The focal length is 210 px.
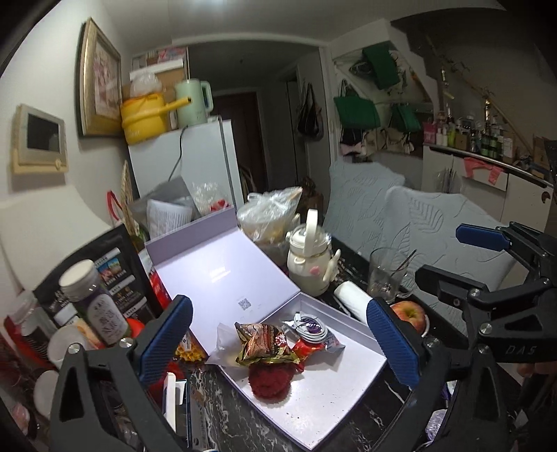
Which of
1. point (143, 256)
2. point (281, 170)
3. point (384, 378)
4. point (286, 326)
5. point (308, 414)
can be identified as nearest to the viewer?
point (308, 414)

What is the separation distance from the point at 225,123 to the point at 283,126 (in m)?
2.50

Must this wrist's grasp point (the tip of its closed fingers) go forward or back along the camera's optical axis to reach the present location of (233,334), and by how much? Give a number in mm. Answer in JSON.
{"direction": "forward", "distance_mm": 187}

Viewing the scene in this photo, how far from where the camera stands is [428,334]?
1.061 feet

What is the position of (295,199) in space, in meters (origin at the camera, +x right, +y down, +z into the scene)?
(0.046, -0.094, 0.554)

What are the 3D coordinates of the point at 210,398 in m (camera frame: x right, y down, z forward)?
(-0.115, 0.282, 0.276)

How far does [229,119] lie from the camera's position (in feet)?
10.92

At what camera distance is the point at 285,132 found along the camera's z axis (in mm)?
3085

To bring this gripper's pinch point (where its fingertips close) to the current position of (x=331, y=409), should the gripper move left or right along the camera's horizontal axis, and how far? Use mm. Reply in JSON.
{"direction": "right", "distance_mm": 84}

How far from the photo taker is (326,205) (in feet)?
8.01

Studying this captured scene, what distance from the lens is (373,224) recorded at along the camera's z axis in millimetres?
810

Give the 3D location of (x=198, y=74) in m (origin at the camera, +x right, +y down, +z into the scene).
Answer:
(-0.984, -2.016, 1.993)

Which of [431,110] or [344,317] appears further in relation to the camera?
[431,110]

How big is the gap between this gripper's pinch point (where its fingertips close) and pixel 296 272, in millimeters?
324

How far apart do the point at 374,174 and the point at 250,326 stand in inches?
32.07

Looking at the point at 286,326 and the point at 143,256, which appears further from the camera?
the point at 143,256

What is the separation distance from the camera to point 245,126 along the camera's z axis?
347.5 cm

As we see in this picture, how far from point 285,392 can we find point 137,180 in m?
1.00

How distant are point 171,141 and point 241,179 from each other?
46.1 centimetres

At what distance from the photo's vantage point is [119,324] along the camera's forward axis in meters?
0.21

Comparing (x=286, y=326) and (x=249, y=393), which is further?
(x=286, y=326)

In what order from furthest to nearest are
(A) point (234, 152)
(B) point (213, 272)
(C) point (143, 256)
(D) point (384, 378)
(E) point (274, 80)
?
(E) point (274, 80) > (A) point (234, 152) > (C) point (143, 256) > (B) point (213, 272) > (D) point (384, 378)

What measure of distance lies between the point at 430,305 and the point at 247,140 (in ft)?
12.46

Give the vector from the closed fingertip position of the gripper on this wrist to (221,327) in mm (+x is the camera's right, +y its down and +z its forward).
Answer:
(-86, 109, 172)

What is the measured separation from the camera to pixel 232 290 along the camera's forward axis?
1.306ft

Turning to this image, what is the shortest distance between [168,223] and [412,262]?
680mm

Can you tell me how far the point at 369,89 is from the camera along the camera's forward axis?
173.1 cm
